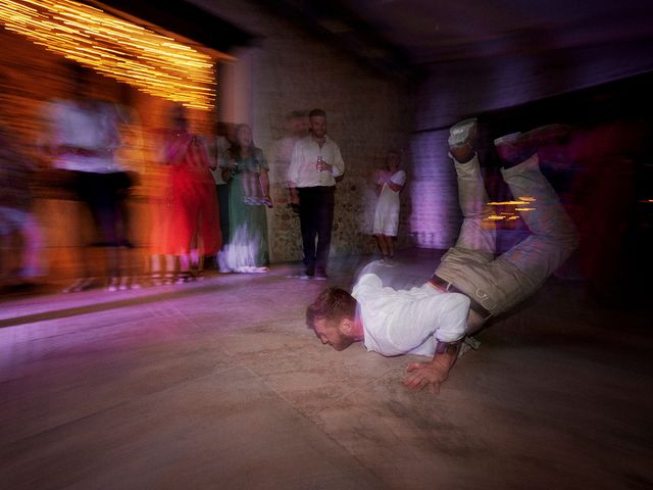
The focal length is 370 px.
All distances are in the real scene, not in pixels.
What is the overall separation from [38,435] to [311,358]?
3.76 feet

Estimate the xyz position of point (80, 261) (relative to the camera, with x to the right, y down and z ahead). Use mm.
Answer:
(-2496, 171, 3727)

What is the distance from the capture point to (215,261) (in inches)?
193

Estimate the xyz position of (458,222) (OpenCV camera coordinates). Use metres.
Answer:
(2.52, -0.44, 7.02)

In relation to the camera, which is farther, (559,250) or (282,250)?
(282,250)

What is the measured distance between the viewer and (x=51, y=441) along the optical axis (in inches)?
49.4

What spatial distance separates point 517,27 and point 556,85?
7.23ft

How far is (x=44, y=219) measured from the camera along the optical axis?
3682 mm

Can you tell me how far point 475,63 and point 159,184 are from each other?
5.77 meters

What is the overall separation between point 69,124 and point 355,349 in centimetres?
323

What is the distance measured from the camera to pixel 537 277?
1.88 meters

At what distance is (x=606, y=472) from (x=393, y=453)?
2.07ft

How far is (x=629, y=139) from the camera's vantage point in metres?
3.12

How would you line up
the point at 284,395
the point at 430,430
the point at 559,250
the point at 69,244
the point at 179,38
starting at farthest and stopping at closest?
the point at 179,38 → the point at 69,244 → the point at 559,250 → the point at 284,395 → the point at 430,430

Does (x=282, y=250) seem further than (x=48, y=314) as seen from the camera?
Yes

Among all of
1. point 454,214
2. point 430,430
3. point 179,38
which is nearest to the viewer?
point 430,430

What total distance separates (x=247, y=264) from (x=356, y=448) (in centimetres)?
366

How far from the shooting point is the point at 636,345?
7.08 feet

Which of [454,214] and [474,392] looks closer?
[474,392]

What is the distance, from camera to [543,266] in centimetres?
189

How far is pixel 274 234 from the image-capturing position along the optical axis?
5.56m

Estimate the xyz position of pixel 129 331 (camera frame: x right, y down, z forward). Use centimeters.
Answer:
(-126, 55, 235)

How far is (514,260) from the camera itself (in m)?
1.91
